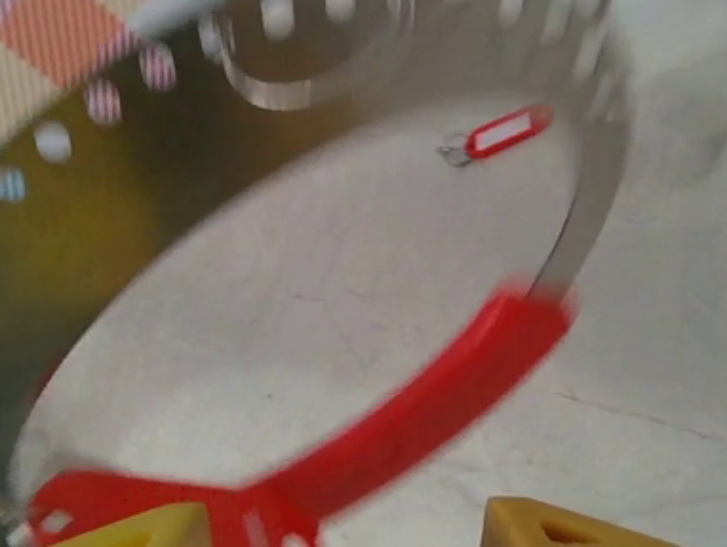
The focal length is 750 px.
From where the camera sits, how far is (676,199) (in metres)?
0.308

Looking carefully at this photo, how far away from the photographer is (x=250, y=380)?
1.384 feet

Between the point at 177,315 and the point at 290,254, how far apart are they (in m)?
0.103

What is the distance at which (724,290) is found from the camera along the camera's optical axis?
0.275 meters

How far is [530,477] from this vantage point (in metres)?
0.285

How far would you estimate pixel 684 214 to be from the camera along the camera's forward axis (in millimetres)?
302

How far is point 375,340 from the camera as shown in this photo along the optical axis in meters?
0.376

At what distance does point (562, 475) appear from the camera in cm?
27.7

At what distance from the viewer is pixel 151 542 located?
0.258 feet

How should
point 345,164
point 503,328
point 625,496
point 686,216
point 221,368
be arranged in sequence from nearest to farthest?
1. point 503,328
2. point 625,496
3. point 686,216
4. point 221,368
5. point 345,164

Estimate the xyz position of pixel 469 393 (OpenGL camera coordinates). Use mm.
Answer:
(19, -22, -138)

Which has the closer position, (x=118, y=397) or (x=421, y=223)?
(x=421, y=223)

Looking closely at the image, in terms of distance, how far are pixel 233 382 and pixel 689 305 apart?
25.2 cm

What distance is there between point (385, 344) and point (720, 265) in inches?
6.08

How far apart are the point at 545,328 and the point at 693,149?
215 mm

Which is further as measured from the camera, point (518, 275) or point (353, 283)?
point (353, 283)

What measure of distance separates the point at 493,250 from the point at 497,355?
0.225m

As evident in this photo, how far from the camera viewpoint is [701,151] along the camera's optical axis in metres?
0.312

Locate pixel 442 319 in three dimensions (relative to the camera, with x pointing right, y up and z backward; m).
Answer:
(0.037, -0.021, -0.355)

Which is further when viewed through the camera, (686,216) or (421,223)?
(421,223)

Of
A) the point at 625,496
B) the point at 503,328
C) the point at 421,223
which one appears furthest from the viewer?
the point at 421,223

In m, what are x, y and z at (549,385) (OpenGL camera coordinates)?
(0.073, -0.044, -0.300)

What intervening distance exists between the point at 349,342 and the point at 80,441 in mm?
234
